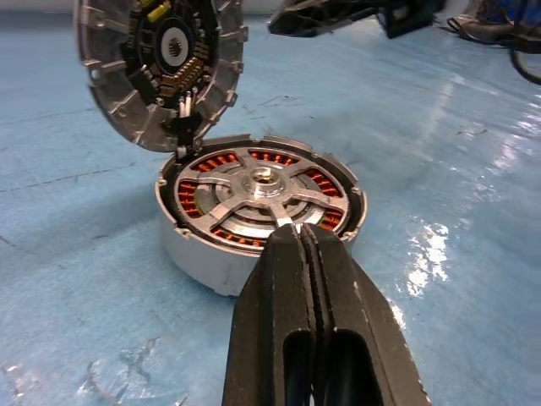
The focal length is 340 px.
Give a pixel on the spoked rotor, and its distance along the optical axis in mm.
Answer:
(261,190), 143 mm

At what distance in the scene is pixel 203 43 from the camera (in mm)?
161

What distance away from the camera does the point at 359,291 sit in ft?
0.229

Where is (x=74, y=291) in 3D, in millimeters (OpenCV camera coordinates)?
(-78, 35, 134)

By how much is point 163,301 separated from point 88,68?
9.1 centimetres

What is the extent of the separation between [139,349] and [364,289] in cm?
8.8

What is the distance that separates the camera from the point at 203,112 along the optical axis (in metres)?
0.174

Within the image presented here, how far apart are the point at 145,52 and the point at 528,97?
0.557 m

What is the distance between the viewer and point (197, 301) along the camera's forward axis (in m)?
0.138

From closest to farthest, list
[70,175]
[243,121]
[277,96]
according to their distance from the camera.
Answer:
[70,175] < [243,121] < [277,96]

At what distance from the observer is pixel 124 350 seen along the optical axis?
0.384ft

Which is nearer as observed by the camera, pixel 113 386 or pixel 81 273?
pixel 113 386

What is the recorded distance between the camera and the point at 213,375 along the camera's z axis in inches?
4.49

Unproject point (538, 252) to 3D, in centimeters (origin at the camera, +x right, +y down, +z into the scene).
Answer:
(15.8, 2.7, 19.2)

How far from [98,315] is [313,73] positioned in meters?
0.389

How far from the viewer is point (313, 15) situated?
0.681 feet

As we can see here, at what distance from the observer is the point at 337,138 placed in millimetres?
281

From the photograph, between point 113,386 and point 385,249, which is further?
point 385,249
